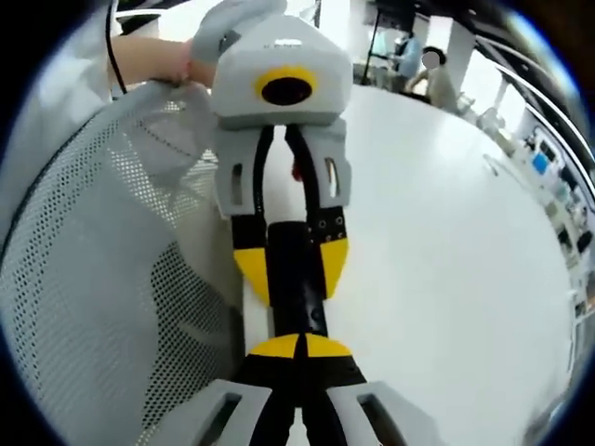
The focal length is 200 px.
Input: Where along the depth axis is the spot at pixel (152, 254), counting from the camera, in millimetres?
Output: 141
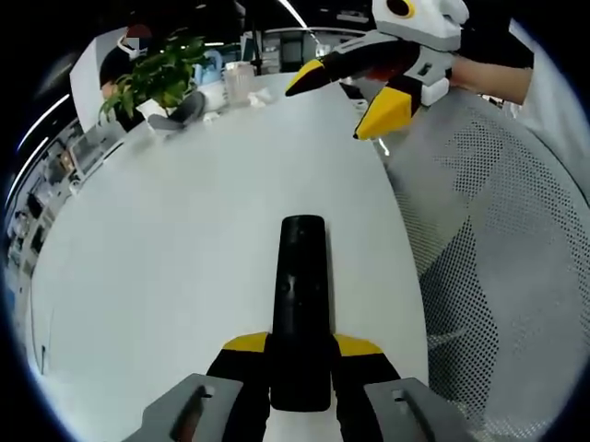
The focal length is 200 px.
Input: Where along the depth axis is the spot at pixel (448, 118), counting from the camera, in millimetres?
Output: 148
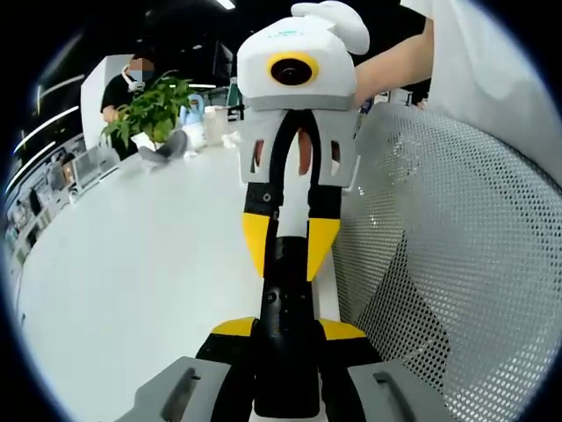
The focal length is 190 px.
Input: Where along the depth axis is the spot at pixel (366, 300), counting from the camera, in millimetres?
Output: 162
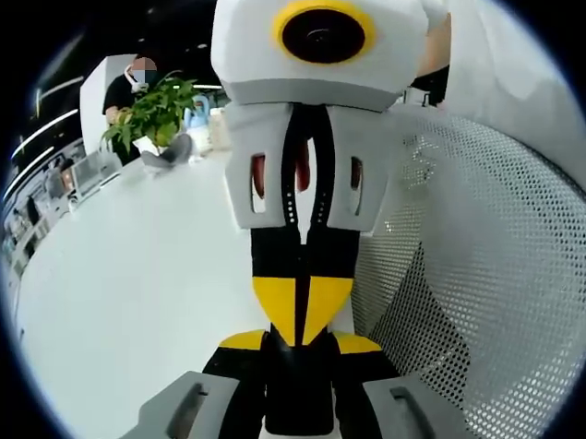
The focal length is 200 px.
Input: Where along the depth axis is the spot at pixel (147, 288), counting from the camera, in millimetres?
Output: 153
